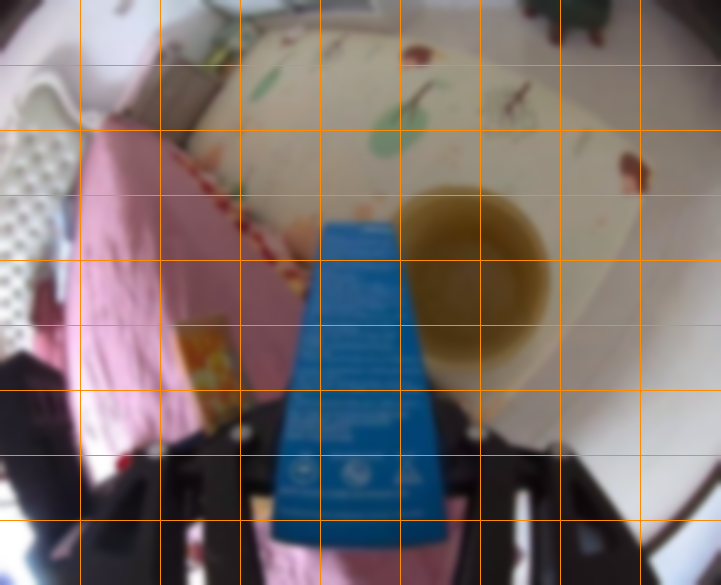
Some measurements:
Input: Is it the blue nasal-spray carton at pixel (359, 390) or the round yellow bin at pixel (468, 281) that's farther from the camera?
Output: The round yellow bin.
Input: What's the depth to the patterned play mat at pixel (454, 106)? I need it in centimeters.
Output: Approximately 67.0cm.
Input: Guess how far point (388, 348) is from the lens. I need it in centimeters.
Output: Approximately 10.0cm.
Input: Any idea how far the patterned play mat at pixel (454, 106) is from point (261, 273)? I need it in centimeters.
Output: Approximately 68.8cm.
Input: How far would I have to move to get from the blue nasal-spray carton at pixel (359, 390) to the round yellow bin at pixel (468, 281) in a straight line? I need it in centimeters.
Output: Approximately 60.9cm.
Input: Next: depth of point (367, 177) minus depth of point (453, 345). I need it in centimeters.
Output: Approximately 24.1cm.
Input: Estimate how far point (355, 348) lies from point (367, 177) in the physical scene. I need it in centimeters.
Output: Approximately 75.8cm.
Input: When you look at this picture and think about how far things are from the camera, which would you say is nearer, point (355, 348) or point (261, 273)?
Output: Point (355, 348).
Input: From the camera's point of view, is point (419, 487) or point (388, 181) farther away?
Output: Point (388, 181).
